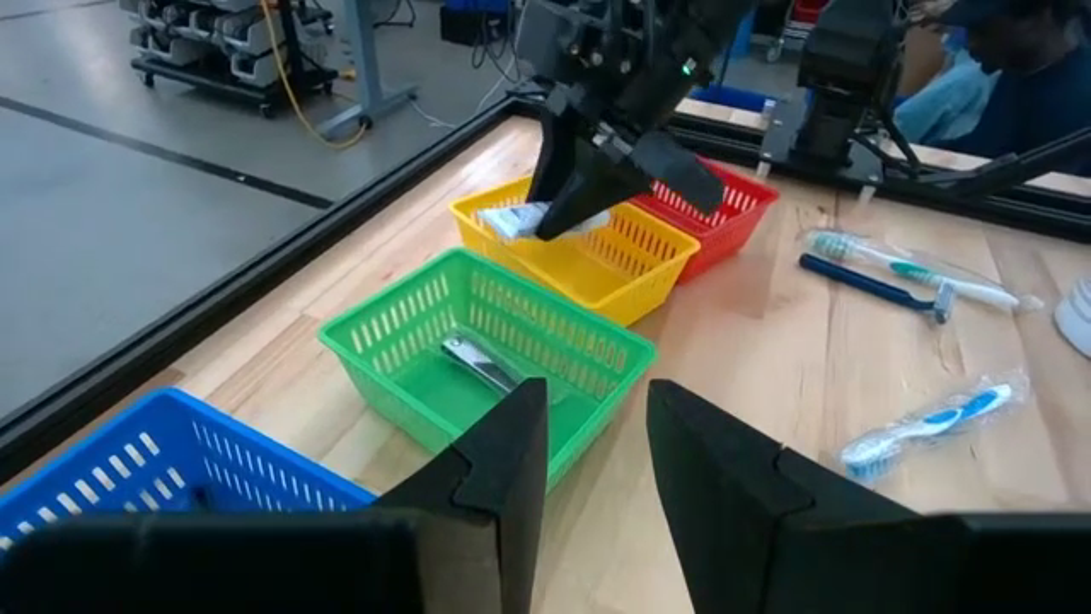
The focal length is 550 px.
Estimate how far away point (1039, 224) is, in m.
0.54
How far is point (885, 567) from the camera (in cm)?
4.1
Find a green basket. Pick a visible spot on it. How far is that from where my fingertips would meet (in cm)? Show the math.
Where the fingertips would meet: at (601, 408), depth ≈ 11.0 cm
Green basket: at (464, 295), depth ≈ 37.1 cm
Ahead = object depth - fingertip depth = 37.1 - 11.0 = 26.1 cm
Right of the fingertips ≈ -6.7 cm
Down from the fingertips ≈ -3.0 cm
Distance = √(ahead² + right² + down²) = √(26.1² + (-6.7)² + (-3.0)²) = 27.1 cm
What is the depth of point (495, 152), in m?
0.61
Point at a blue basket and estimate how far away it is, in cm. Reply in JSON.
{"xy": [176, 459], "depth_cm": 26.3}
